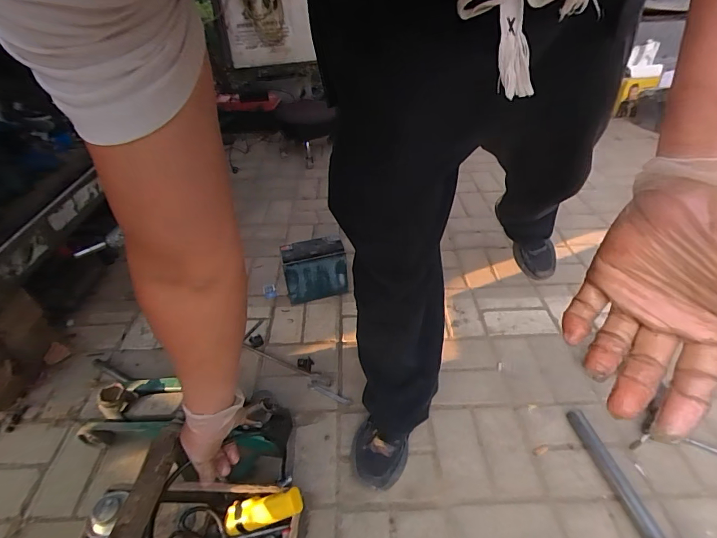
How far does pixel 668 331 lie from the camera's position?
0.241 m

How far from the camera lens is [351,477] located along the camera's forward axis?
29.75 inches

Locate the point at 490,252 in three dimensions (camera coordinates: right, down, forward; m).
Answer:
(0.439, -0.055, 1.298)

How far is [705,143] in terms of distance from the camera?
8.39 inches

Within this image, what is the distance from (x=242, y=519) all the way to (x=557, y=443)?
62.4cm

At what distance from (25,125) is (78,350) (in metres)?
0.879

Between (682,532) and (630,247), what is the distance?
29.62 inches

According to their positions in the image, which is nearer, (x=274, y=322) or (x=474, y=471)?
(x=474, y=471)

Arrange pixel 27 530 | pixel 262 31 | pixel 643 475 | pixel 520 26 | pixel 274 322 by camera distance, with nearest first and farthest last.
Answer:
pixel 520 26 < pixel 27 530 < pixel 643 475 < pixel 274 322 < pixel 262 31

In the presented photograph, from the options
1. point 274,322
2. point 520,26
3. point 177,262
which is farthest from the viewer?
point 274,322

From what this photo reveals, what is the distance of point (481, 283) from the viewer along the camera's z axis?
118.5cm

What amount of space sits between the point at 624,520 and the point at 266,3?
220.1cm

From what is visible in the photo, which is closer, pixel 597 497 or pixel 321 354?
pixel 597 497

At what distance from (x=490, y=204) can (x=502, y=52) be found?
1.207m

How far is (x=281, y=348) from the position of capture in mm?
990

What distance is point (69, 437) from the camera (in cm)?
80.3

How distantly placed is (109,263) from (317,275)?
0.625 m

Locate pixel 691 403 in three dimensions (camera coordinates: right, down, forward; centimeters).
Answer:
(19.3, 7.8, 22.6)

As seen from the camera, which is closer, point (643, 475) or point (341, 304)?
point (643, 475)

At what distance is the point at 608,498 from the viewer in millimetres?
724

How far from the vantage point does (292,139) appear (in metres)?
1.959

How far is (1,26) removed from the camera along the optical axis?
191 mm

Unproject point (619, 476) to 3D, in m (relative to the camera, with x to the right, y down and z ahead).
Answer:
(0.488, 0.388, 0.732)
